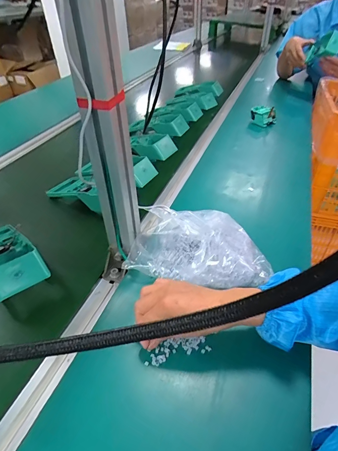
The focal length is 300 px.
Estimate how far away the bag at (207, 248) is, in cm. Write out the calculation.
Endpoints: (131, 248), (273, 274)
Actual size: about 24.9 cm
Size in pixels = sqrt((273 - 131)^2 + (274 - 248)^2) = 144 px
Distance from the camera = focal length * actual size / size in pixels = 300 * 24.9 / 144 = 51.9 cm
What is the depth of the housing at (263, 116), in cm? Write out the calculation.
Endpoints: (250, 116), (275, 116)
Actual size: about 8.7 cm
Size in pixels = 275 - 250 = 25 px
Distance from the camera = focal length * actual size / size in pixels = 300 * 8.7 / 25 = 104.4 cm
